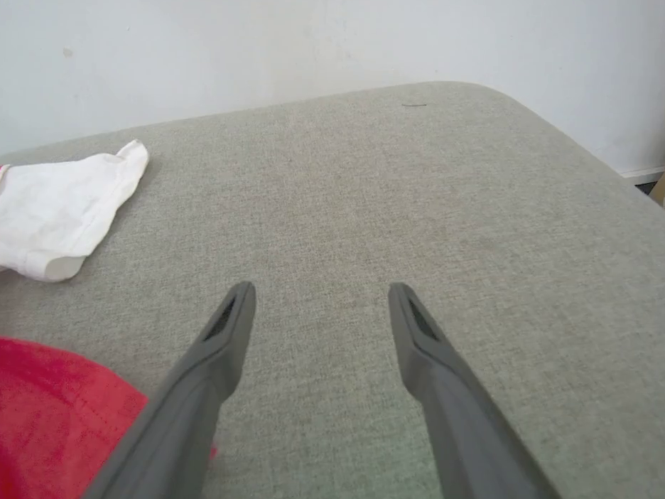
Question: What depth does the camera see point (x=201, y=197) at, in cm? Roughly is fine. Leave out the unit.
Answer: 21

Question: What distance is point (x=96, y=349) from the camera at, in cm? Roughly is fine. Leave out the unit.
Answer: 14

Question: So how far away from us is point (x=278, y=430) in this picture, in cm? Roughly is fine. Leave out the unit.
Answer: 12

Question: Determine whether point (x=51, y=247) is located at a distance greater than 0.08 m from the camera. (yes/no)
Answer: Yes.

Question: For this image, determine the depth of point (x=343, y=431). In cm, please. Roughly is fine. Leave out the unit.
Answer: 12

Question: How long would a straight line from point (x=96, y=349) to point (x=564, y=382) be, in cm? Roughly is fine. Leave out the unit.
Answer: 19

